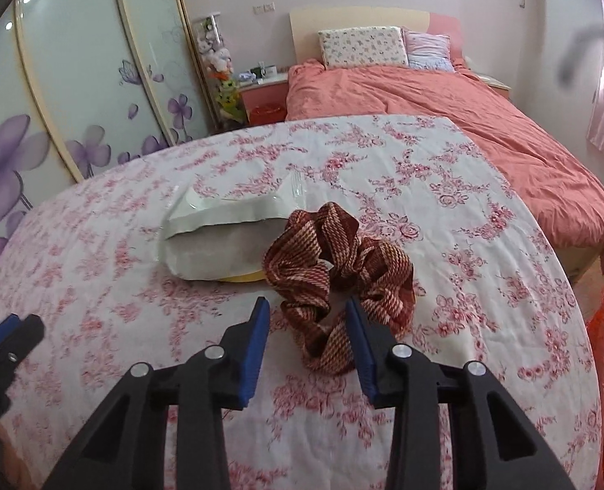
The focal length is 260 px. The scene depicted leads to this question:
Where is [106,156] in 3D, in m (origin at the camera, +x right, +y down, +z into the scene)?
(-1.012, -0.454, 0.966)

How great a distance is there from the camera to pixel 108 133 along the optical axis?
3.149 feet

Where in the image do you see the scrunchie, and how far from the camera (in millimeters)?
[339, 271], 140 millimeters

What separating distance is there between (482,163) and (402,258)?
0.694 feet

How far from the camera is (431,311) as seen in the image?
0.469 ft

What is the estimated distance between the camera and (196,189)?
0.271 m

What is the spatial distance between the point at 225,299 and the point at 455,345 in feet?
0.508

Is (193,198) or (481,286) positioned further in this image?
(193,198)

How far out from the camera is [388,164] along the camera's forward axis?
248mm

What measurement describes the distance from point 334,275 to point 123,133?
1.535 m

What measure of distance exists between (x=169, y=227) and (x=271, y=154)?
166 mm

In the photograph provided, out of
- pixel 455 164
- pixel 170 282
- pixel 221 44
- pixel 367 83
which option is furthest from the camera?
pixel 221 44

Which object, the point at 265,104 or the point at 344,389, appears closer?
the point at 344,389

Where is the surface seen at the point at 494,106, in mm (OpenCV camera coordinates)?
(1108, -807, 998)

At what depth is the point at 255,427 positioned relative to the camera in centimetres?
11.4

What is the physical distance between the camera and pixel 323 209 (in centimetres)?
14.9

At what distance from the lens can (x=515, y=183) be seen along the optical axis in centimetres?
54.4

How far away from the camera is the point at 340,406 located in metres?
0.117
